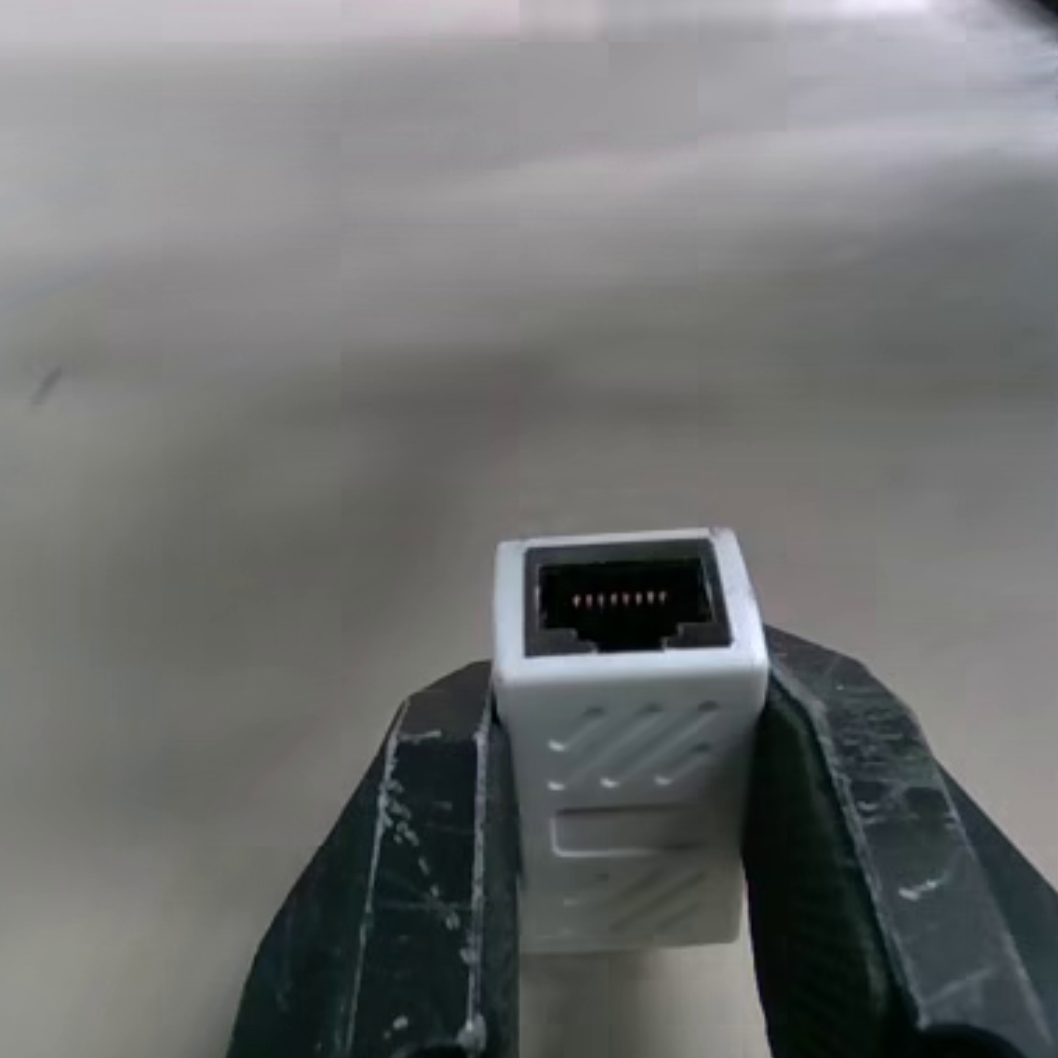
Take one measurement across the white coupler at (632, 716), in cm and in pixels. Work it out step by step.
Actual span ≈ 3.7 cm
Endpoints: (622, 535), (647, 948)
Apparent span = √((647 - 622)² + (948 - 535)²) = 414 px
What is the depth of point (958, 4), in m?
0.32
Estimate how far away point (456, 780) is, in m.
0.07
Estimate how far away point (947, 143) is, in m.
0.24
